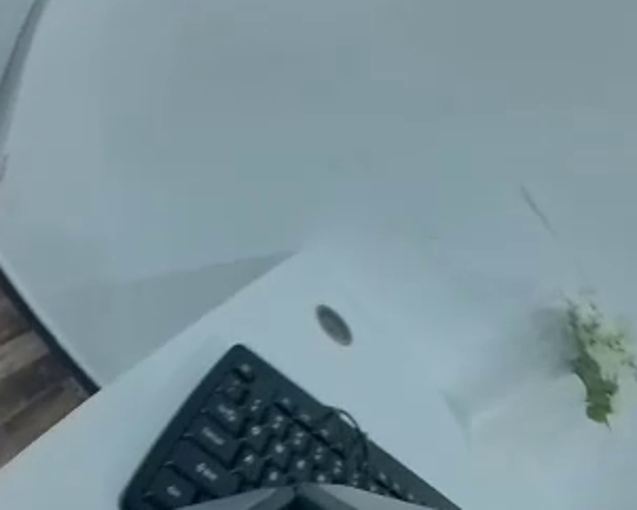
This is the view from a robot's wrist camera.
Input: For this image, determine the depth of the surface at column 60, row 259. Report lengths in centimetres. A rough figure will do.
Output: I'd say 69 centimetres.
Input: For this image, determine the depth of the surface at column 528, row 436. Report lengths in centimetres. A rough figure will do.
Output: I'd say 51 centimetres.
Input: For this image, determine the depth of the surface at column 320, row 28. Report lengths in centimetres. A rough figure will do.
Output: I'd say 47 centimetres.
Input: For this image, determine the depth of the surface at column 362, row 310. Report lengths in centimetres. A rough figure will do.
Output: I'd say 53 centimetres.
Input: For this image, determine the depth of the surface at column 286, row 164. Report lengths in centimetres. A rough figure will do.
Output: I'd say 52 centimetres.
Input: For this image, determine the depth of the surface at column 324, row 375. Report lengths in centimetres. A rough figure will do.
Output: I'd say 32 centimetres.
